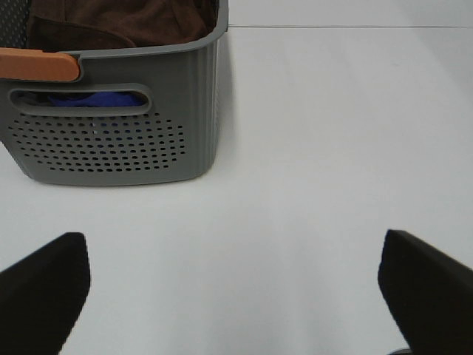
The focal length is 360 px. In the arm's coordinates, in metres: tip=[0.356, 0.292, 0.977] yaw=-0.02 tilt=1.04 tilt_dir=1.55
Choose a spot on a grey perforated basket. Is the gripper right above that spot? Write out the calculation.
Grey perforated basket: pixel (111, 148)
Where the gripper would land: below the picture
Offset right in the picture ~ -0.123 m
Offset up in the picture ~ 0.198 m
Picture right, in the arm's axes = (cos(yaw), sin(yaw)) = (cos(-0.02), sin(-0.02)) = (1.000, -0.020)
Picture up, in the arm's axes = (-sin(yaw), cos(yaw)) = (0.020, 1.000)
Move = offset right * picture right + offset up * picture up = -0.123 * (1.000, -0.020) + 0.198 * (0.020, 1.000) = (-0.119, 0.200) m
Goal = tip + move = (0.356, 0.292) + (-0.119, 0.200) = (0.237, 0.492) m
Length of the move = sqrt((-0.119)**2 + 0.200**2) = 0.233 m
Lined up (within 0.02 m)? 0.233 >= 0.02, so no
